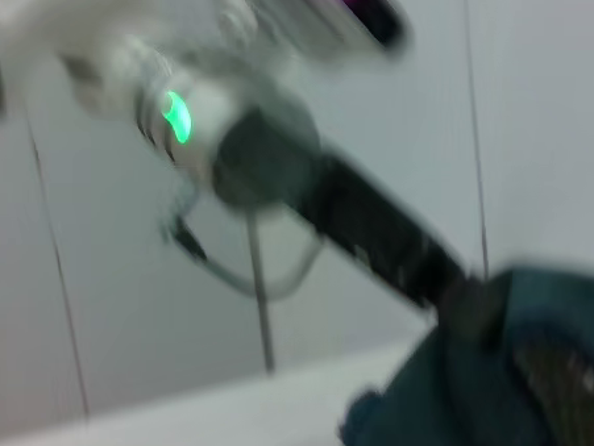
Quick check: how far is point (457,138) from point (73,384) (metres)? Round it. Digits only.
0.84
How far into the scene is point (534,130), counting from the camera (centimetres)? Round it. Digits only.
71
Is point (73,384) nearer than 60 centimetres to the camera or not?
Nope
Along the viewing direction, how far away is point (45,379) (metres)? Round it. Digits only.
1.31
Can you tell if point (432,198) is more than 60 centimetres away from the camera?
Yep
